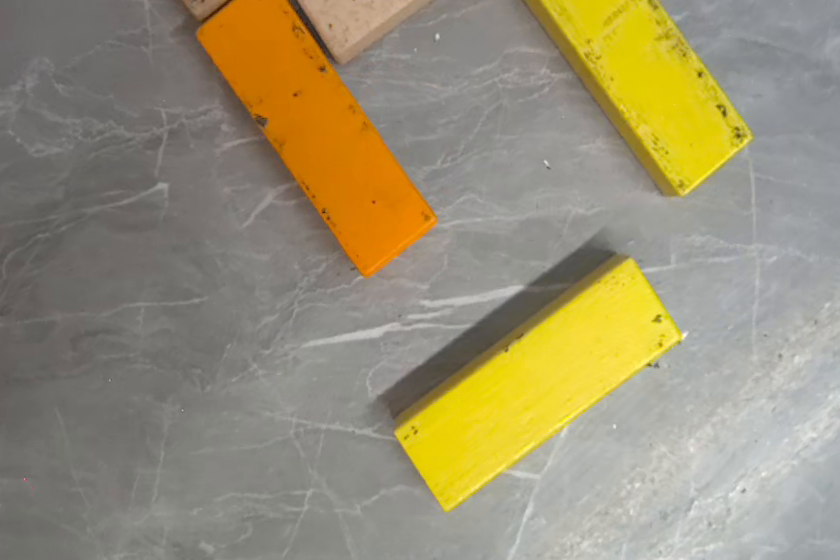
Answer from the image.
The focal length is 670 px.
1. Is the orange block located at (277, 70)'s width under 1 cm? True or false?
false
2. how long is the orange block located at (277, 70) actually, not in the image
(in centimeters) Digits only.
8.7
